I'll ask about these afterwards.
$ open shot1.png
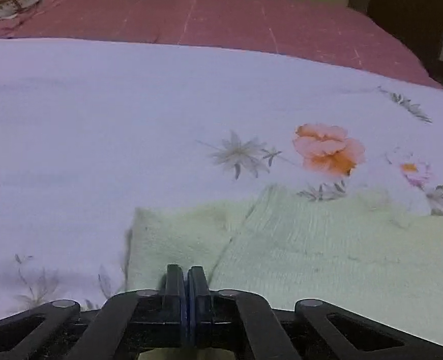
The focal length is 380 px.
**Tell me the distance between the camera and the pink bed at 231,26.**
Its depth is about 130.6 cm.

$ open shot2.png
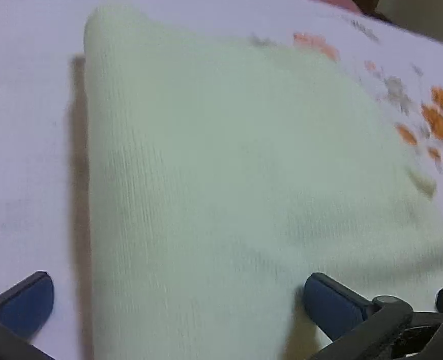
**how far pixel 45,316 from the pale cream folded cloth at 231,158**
approx 10.2 cm

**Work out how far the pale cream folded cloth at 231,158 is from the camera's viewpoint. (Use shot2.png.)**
The depth is 17.0 cm.

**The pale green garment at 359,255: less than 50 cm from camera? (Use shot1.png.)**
yes

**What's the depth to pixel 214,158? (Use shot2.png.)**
Estimated at 16.4 cm.

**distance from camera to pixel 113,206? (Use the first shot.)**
20.1 cm or so.

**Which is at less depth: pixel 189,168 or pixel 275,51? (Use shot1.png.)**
The nearer one is pixel 189,168.

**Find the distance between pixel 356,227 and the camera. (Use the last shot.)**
Pixel 356,227 sits about 17.7 cm away.

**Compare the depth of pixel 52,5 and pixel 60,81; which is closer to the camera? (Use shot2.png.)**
Pixel 60,81 is the nearer one.

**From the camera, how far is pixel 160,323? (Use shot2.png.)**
Depth: 11.8 cm.

